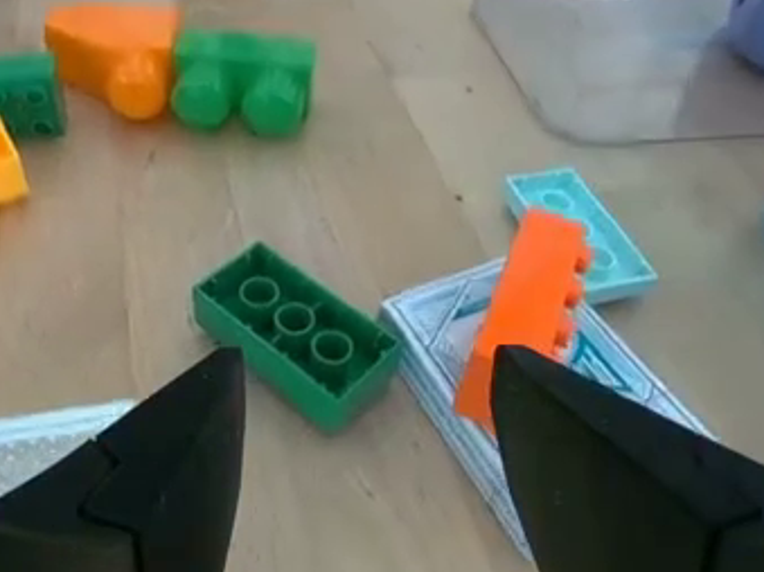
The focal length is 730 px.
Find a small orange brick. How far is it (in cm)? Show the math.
Location: (537, 311)
Opposite edges: (488, 310), (570, 342)
Size in pixels = √((570 − 488)² + (342 − 310)²) = 88 px
Physical size ≈ 2.5 cm
Distance from the camera = focal length × physical size / size in pixels = 730 × 2.5 / 88 = 20.7 cm
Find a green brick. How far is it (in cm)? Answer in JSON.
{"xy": [294, 334], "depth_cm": 22.9}
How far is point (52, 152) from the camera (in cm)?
31.9
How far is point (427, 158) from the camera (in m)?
0.329
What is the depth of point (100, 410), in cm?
21.1
